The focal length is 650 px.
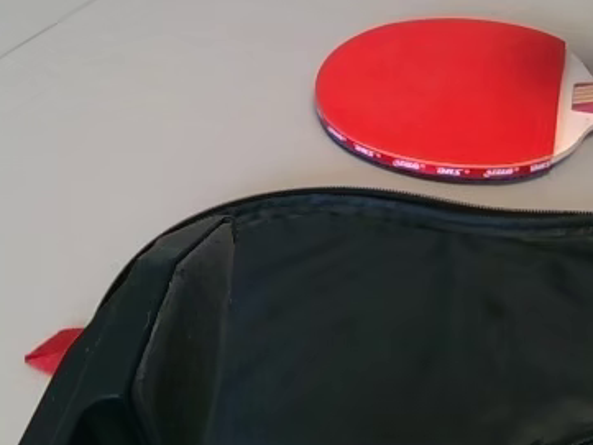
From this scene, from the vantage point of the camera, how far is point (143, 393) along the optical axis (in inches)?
3.22

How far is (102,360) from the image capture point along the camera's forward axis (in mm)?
84

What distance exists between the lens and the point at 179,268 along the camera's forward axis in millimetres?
101

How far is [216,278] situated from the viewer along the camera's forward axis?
114 mm

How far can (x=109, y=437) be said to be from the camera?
0.265ft
